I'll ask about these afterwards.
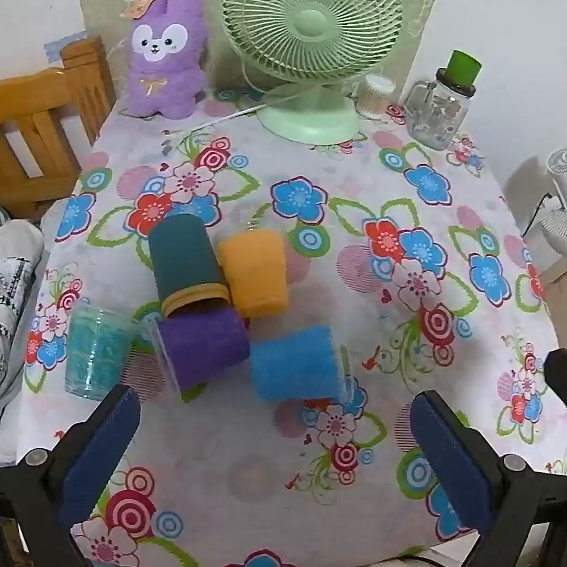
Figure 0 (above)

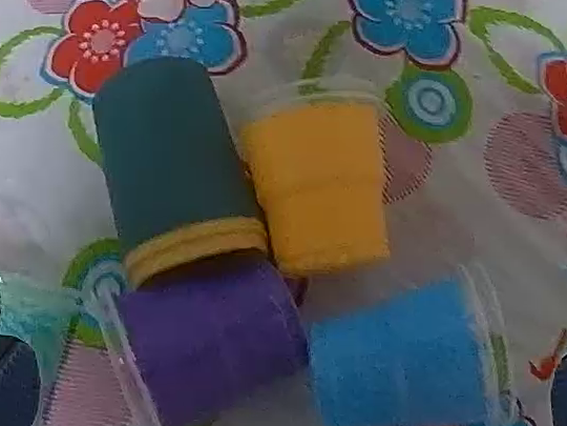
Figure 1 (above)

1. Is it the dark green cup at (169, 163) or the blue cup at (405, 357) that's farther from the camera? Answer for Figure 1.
The dark green cup is further.
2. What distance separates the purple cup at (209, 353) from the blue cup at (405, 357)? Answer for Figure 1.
Approximately 8.0 cm.
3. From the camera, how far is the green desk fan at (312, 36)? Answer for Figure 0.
Depth: 28.2 cm.
